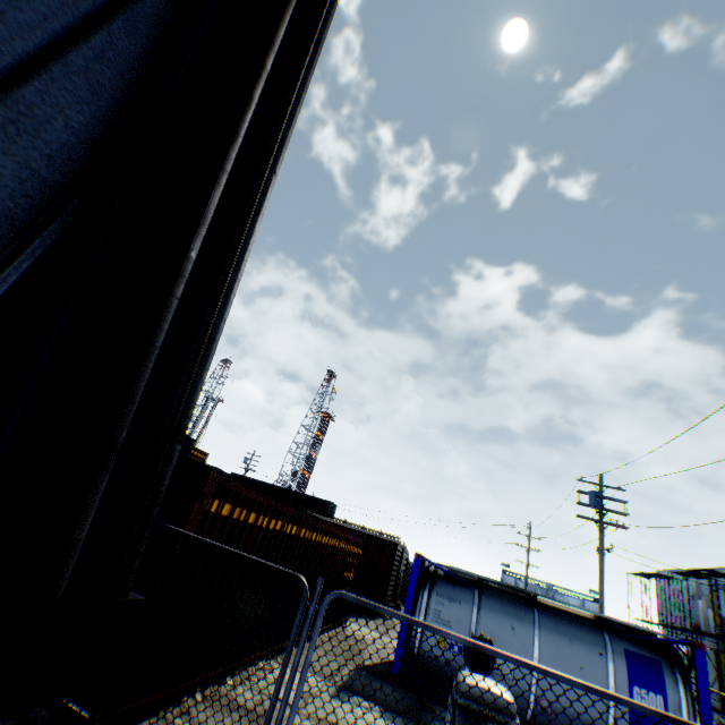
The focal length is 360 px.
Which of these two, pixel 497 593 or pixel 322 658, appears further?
pixel 497 593

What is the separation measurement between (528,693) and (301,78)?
41.3 ft

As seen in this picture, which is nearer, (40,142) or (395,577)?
(40,142)

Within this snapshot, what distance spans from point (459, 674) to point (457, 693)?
0.42 meters

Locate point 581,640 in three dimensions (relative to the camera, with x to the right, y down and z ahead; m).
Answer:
(5.48, 6.96, 9.07)

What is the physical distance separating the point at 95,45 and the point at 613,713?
1349 centimetres

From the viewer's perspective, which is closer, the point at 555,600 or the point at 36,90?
the point at 36,90

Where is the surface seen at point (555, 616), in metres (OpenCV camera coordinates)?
(5.08, 6.69, 9.54)

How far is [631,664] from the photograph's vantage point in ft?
28.4

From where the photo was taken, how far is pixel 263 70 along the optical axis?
2596 mm

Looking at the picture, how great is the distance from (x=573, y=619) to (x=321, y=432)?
7050 cm

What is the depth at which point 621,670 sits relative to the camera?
8.61 m

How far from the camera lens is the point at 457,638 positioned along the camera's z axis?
3402 millimetres

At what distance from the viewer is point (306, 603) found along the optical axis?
12.5 feet

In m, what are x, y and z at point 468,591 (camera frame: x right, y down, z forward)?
(2.95, 6.39, 10.09)

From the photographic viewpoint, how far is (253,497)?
20.5 feet

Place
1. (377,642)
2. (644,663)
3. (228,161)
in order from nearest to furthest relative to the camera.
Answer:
(228,161) → (644,663) → (377,642)

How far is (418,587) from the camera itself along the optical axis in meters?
10.3

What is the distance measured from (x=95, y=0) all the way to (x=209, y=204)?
3.12ft

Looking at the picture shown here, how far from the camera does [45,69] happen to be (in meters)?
1.52

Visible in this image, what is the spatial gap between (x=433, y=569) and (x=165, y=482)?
10.8m

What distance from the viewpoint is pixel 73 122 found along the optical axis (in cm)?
164

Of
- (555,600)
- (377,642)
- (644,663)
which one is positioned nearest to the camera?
(644,663)
